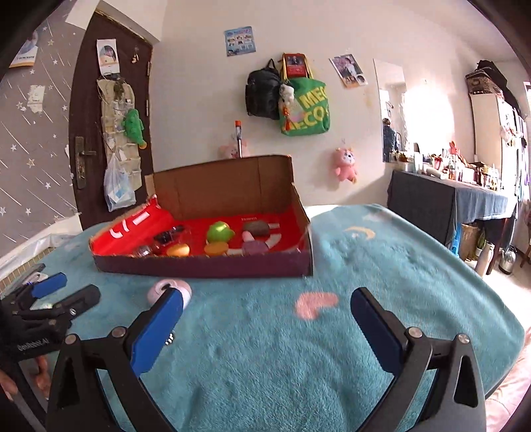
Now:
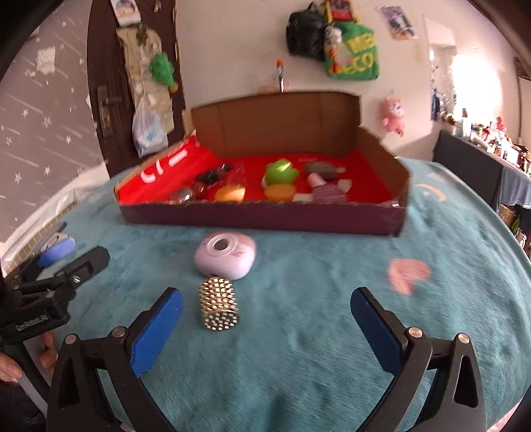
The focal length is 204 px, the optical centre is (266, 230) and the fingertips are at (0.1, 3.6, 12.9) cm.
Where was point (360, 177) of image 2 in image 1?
[287, 231]
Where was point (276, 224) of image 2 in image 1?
[209, 273]
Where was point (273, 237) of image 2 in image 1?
[208, 283]
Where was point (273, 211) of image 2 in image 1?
[205, 263]
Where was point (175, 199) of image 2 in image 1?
[136, 253]
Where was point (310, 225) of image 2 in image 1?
[234, 273]
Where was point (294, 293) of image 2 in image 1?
[216, 321]
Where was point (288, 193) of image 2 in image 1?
[222, 249]
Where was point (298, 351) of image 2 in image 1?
[215, 359]
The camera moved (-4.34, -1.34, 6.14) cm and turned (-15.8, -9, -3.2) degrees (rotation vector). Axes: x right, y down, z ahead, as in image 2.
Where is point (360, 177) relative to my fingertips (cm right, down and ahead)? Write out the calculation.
Match in image 1: (287, 231)
Lens distortion: too large to triangulate
Depth by eye ≈ 28.2 cm
Right of the camera ≈ 14.6 cm
Down from the camera ≈ -8.1 cm
From the fingertips = (right, down, depth) − fingertips = (14.6, -8.1, 28.2) − (0.1, 3.6, 12.9) = (14.5, -11.7, 15.3) cm
Between the fingers? no
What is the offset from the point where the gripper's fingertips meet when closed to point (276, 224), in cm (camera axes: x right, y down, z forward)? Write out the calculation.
Match in image 1: (209, 273)
Lens distortion: too large to triangulate
Depth by eye ≈ 20.3 cm
Right of the camera = (x − centre x) × depth ÷ focal length = (276 − 266) × 20.3 ÷ 204 = 1.0 cm
Down from the camera = (y − centre y) × depth ÷ focal length = (224 − 230) × 20.3 ÷ 204 = -0.6 cm
From the fingertips = (right, down, depth) − fingertips = (1.0, -0.6, 20.3) − (0.1, 3.6, 12.9) = (0.9, -4.2, 7.4) cm
Between the fingers? no
